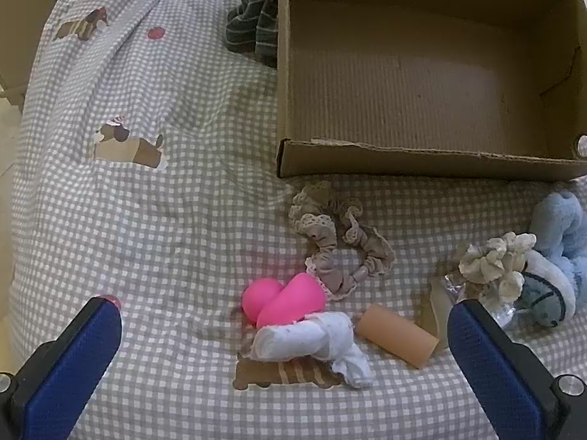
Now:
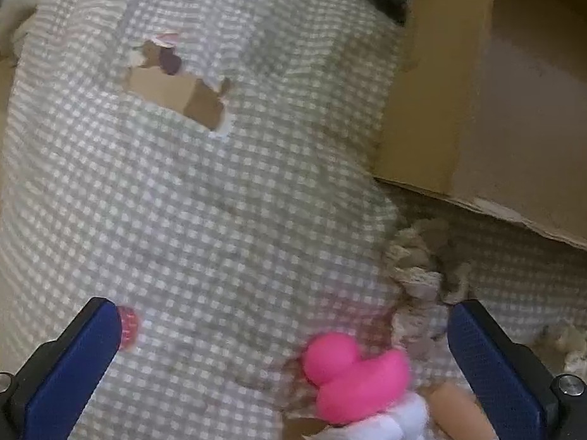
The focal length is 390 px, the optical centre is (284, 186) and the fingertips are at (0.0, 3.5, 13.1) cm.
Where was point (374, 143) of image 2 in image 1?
[273, 154]
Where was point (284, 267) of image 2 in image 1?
[216, 243]
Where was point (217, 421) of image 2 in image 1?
[186, 366]
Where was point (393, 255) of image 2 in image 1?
[291, 214]
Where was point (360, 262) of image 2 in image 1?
[268, 224]
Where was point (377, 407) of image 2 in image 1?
[298, 316]
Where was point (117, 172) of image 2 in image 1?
[95, 208]
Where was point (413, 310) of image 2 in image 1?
[320, 250]
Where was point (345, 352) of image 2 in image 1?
[269, 287]
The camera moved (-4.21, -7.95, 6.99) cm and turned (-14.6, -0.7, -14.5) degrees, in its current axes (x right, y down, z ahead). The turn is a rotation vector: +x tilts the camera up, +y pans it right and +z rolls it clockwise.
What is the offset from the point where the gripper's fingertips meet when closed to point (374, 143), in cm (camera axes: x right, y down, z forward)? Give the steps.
In image 1: (273, 154)
Lens distortion: small
Without the rotation = (273, 154) rotated by (14.6, 0.7, 14.5) degrees = (299, 49)
Parallax in y = 49 - 143 = -94 px
Pixels from centre = 49 - 186 = -137 px
Depth = (focal length * move down - pixels from centre * move ahead) / parallax = (390 * (-7.95) - (-137) * 6.99) / (-94) = (-3100.5 - (-957.63)) / (-94) = -2142.87 / (-94) = 22.8 cm
Right of the camera = (x - centre x) * depth / focal length = (374 - 284) * 22.8 / 390 = 5.3 cm
Down from the camera = (y - centre y) * depth / focal length = (143 - 186) * 22.8 / 390 = -2.5 cm
From the fingertips = (right, down, depth) - fingertips = (5.3, -2.5, 22.8) - (0.0, 3.5, 13.1) = (5.3, -6.0, 9.7) cm
Between the fingers? no
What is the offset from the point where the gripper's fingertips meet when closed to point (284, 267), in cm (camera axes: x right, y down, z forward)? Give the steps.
In image 1: (216, 243)
Lens distortion: small
Without the rotation = (216, 243) rotated by (14.6, 0.7, 14.5) degrees = (221, 126)
Parallax in y = 126 - 267 = -141 px
Pixels from centre = 126 - 186 = -60 px
Depth = (focal length * move down - pixels from centre * move ahead) / parallax = (390 * (-7.95) - (-60) * 6.99) / (-141) = (-3100.5 - (-419.4)) / (-141) = -2681.1 / (-141) = 19.0 cm
Right of the camera = (x - centre x) * depth / focal length = (284 - 284) * 19.0 / 390 = 0.0 cm
Down from the camera = (y - centre y) * depth / focal length = (267 - 186) * 19.0 / 390 = 3.9 cm
From the fingertips = (right, down, depth) - fingertips = (0.0, 3.9, 19.0) - (0.0, 3.5, 13.1) = (0.0, 0.4, 5.9) cm
Between the fingers? no
